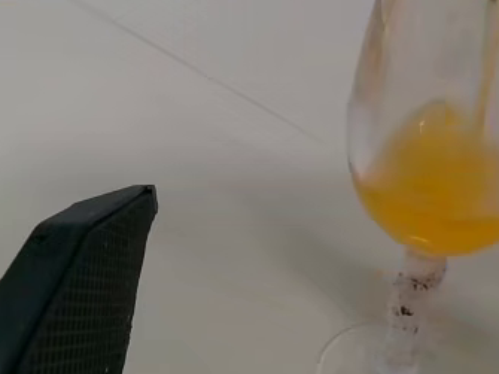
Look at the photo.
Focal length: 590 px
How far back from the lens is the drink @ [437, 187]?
17.2 cm
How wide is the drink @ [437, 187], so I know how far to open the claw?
4.3 cm
